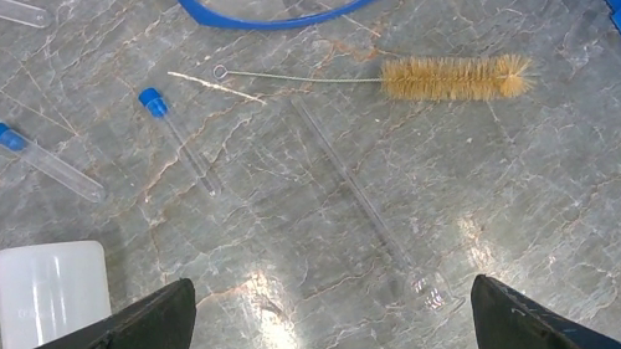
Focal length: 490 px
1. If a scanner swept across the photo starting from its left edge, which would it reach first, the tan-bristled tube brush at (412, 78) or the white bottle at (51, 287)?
The white bottle
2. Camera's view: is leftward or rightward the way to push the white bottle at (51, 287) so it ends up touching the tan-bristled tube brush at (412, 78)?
Rightward
